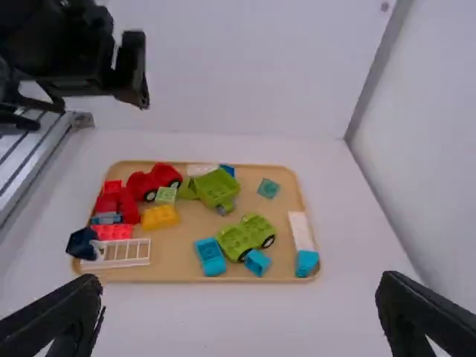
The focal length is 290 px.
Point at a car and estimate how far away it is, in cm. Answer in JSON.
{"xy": [253, 233], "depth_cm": 47.4}
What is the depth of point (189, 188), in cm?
53.8
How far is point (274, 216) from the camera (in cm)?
53.6
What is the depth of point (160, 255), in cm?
45.4
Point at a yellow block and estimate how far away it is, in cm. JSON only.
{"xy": [162, 216], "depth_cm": 48.6}
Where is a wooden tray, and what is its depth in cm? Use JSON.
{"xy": [174, 259], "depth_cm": 45.1}
